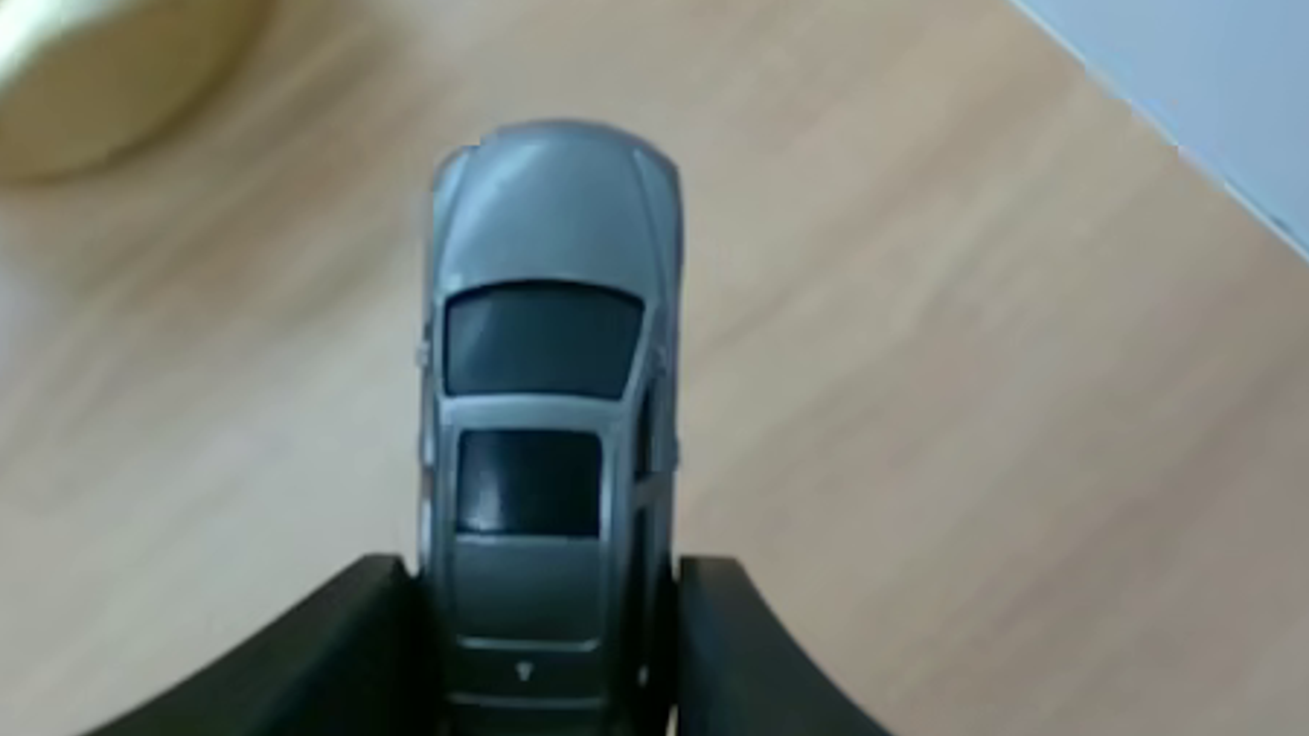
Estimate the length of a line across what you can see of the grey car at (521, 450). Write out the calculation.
True size: about 2.5 cm
Edge pixels: (423, 448), (676, 455)
Size in the image = sqrt((676 - 423)^2 + (455 - 448)^2) = 253 px
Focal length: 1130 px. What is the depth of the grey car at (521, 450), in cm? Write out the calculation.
Depth = focal length * true size / size in the image = 1130 * 2.5 / 253 = 11.2 cm
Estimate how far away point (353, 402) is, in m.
0.282
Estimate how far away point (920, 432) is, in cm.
26.7
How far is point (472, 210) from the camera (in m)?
0.112
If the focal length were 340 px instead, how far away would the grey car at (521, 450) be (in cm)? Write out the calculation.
Depth = focal length * true size / size in the image = 340 * 2.5 / 253 = 3.4 cm
